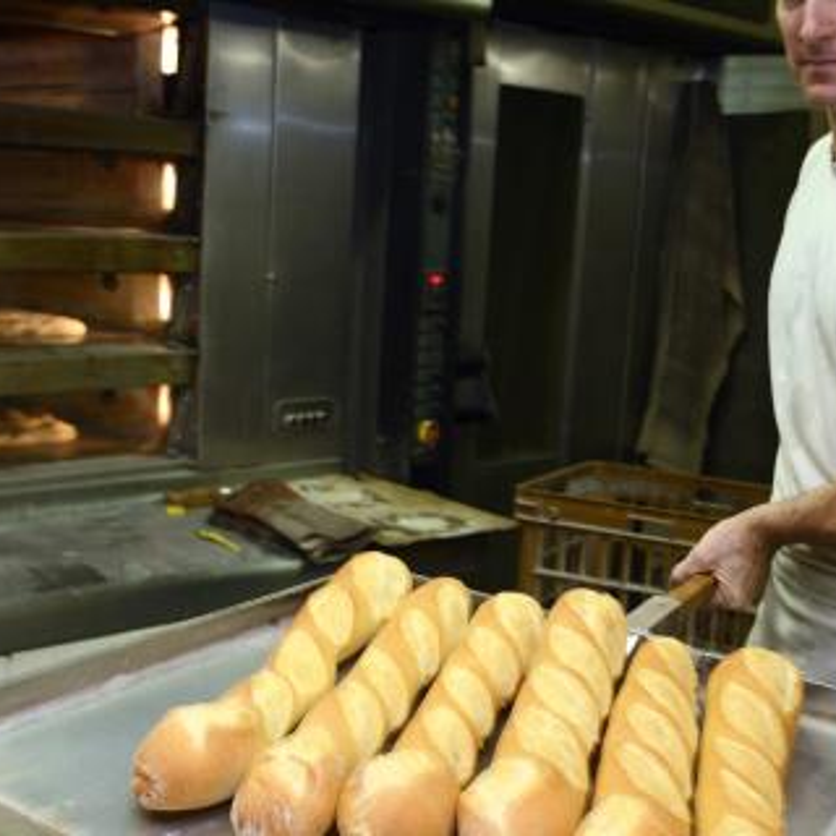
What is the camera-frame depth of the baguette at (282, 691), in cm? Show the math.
Edges: (396, 556), (142, 809)
Real span across the view ≈ 36.6 cm
Span in pixels = √((396 − 142)² + (809 − 556)²) = 359 px
Focal length ≈ 1310 px
Depth = focal length × real span ÷ span in pixels = 1310 × 36.6 ÷ 359 = 133.6 cm
